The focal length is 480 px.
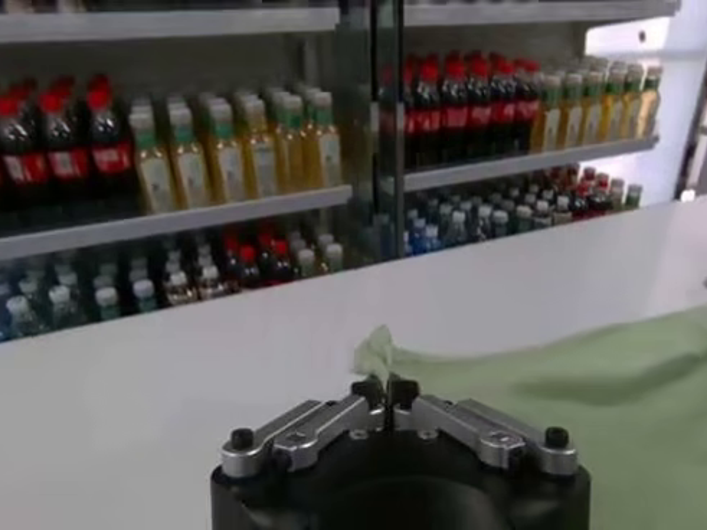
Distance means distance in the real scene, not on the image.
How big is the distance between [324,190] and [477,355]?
709mm

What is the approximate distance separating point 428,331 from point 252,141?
26.75 inches

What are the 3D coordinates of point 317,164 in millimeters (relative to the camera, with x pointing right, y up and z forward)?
(-80, 220, 1052)

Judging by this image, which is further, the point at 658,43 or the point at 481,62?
the point at 658,43

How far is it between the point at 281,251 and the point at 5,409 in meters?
0.739

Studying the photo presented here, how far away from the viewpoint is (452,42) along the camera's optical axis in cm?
141.6

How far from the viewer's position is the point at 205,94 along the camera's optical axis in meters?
1.039

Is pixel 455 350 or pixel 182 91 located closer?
pixel 455 350

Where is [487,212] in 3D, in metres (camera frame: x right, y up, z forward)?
(0.357, 0.140, 1.270)

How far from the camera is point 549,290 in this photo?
1.653 feet

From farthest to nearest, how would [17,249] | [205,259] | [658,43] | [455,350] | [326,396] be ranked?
[658,43] → [205,259] → [17,249] → [455,350] → [326,396]

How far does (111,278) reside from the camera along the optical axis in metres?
1.041

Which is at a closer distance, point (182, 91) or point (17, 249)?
point (17, 249)

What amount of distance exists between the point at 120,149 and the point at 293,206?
1.148 feet

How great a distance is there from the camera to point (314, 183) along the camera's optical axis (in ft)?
3.492

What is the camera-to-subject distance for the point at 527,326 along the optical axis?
44.7 centimetres

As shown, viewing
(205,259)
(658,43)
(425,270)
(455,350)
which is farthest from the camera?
(658,43)

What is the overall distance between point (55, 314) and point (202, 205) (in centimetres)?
36.9

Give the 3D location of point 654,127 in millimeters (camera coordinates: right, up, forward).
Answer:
(895, 408, 1406)

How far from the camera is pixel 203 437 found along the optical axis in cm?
33.7

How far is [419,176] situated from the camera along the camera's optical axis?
113.3cm

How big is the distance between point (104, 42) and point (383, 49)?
0.647m

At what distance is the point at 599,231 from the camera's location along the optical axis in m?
0.636
